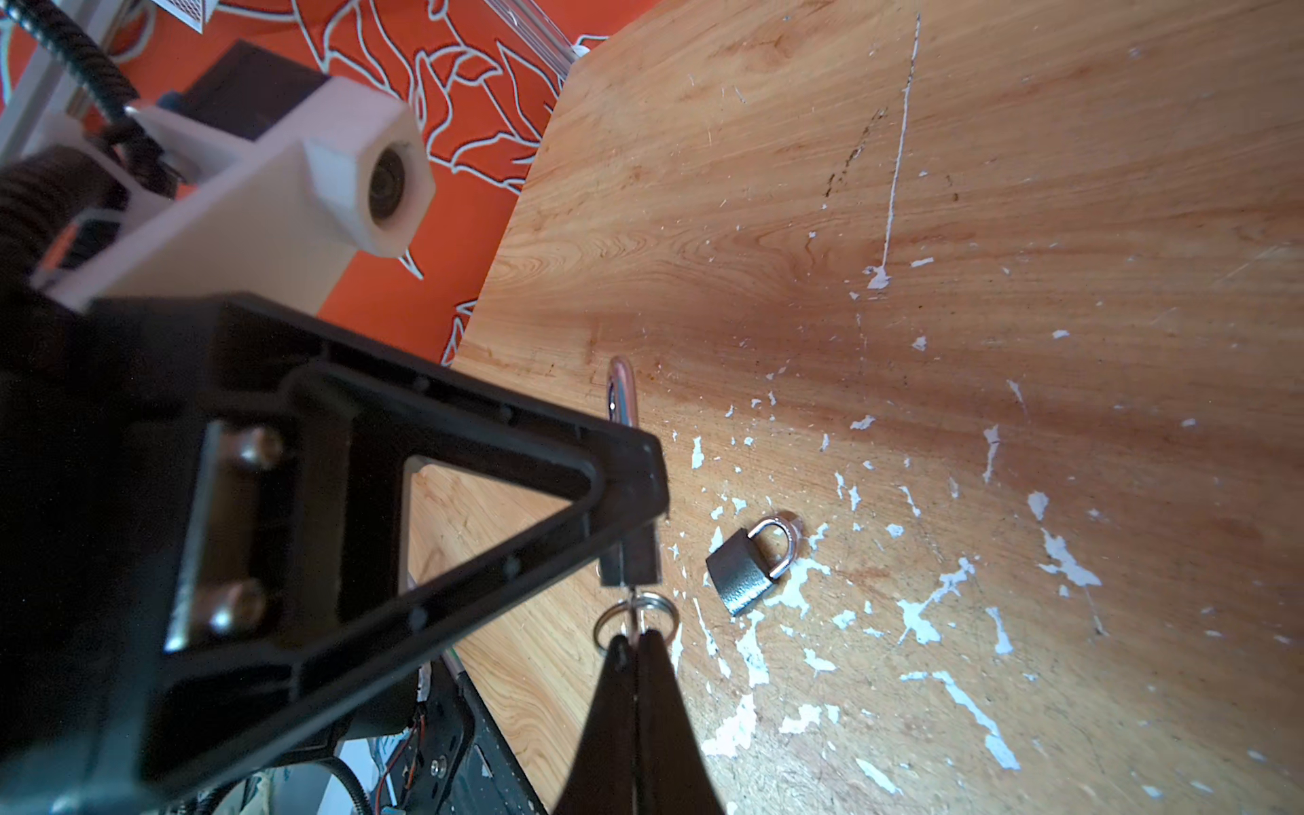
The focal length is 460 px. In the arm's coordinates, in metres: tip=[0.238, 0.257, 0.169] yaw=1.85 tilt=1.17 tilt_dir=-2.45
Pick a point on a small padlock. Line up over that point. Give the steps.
Small padlock: at (740, 570)
Spot straight below the gripper: (632, 654)
Offset right in the picture ≈ -0.058 m (as if seen from straight overhead; perspective puts the point's pixel right of the landing spot)
Offset up in the picture ≈ 0.042 m
Picture right, in the arm's axes = (cos(yaw), sin(yaw)) = (cos(1.85), sin(1.85)) = (-0.276, 0.961)
Picture up, in the arm's axes = (-sin(yaw), cos(yaw)) = (-0.961, -0.276)
Move = offset right · picture right + offset up · picture up = -0.058 · (-0.276, 0.961) + 0.042 · (-0.961, -0.276) = (-0.024, -0.067) m
New position = tip + move = (0.238, 0.257) + (-0.024, -0.067) = (0.214, 0.190) m
Length of the move = √((-0.024)² + (-0.067)²) = 0.071 m
Lined up to begin with (within 0.02 m)? 0.071 ≥ 0.02, so no
